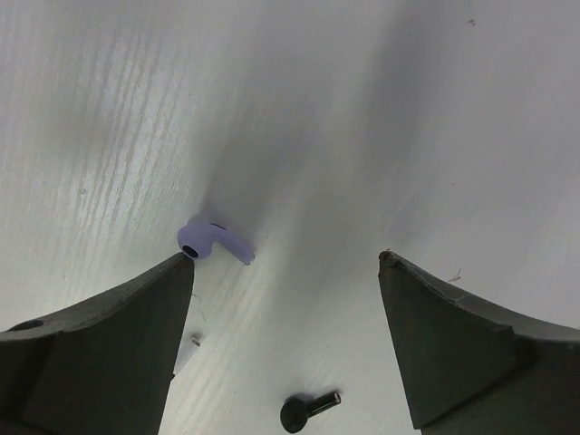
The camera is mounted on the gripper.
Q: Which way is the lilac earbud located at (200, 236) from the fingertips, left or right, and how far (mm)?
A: left: 35
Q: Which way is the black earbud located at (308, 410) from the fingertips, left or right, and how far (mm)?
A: right: 11
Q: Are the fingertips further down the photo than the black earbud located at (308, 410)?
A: no
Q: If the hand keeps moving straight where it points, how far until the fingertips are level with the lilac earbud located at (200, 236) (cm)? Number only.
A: 0.5
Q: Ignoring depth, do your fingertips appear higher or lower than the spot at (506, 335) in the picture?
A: higher
